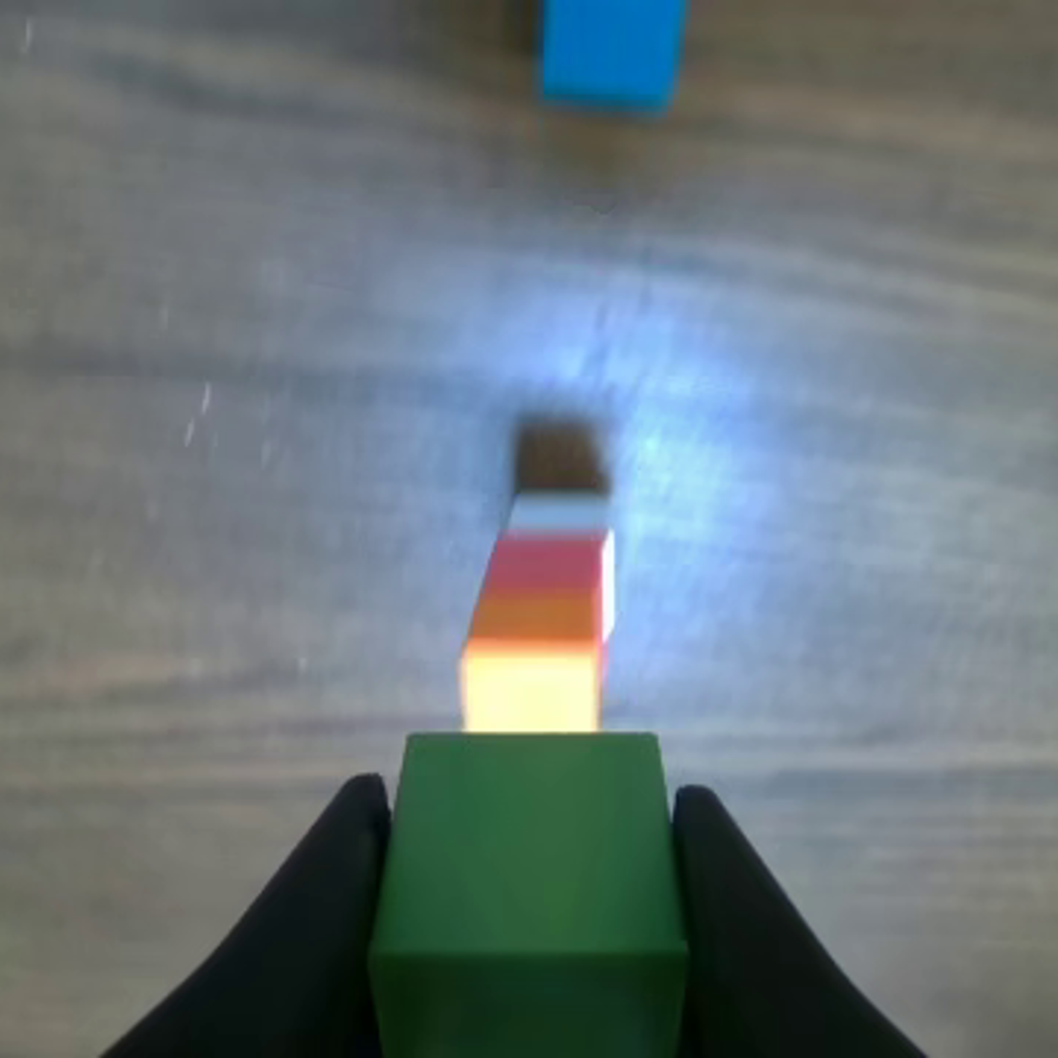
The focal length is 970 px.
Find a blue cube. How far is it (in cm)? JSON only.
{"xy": [618, 45], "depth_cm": 18.8}
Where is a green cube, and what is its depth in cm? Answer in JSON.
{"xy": [521, 886], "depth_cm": 7.8}
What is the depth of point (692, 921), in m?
0.07
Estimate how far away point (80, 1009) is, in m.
0.35
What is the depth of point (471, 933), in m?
0.07
